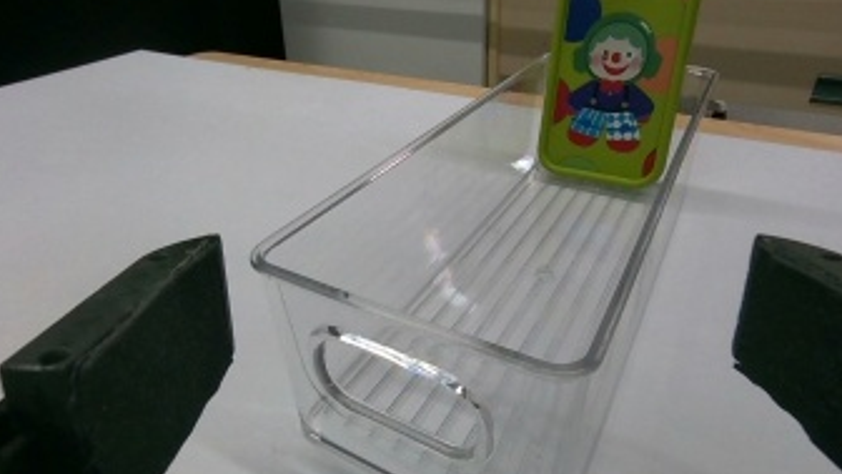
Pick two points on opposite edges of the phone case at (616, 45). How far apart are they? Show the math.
True span ≈ 7.2 cm
Edges: (555, 35), (684, 56)
Apparent span = √((684 − 555)² + (56 − 35)²) = 131 px
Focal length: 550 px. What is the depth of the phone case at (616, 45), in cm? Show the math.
Distance from the camera = focal length × true span / apparent span = 550 × 7.2 / 131 = 30.2 cm
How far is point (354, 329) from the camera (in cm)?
14.2
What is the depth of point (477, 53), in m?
1.585
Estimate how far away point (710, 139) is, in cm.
39.9
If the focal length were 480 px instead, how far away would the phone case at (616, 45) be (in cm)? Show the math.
Distance from the camera = focal length × true span / apparent span = 480 × 7.2 / 131 = 26.4 cm
